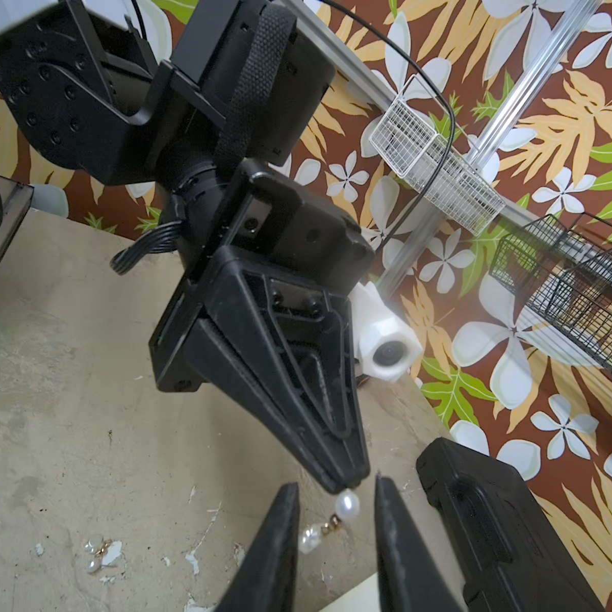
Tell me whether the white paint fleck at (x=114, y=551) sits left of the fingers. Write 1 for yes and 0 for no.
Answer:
1
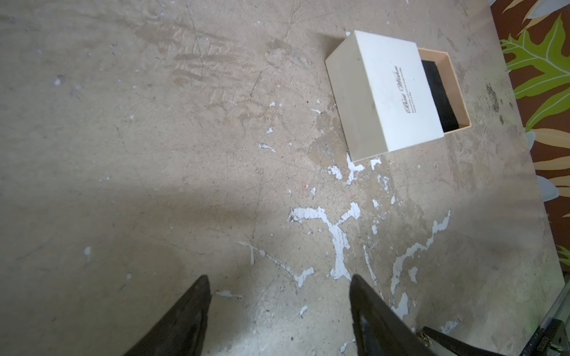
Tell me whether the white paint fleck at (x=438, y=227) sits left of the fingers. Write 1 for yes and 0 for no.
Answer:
0
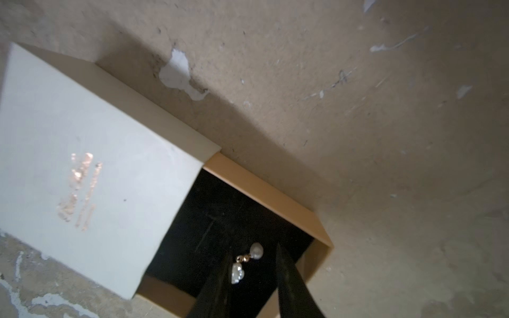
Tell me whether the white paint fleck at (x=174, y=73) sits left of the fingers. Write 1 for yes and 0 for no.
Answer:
1
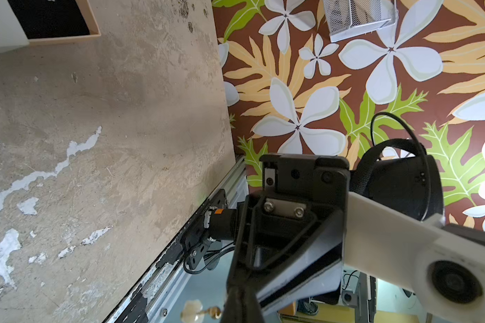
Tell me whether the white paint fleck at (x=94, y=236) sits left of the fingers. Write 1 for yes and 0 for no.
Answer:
1
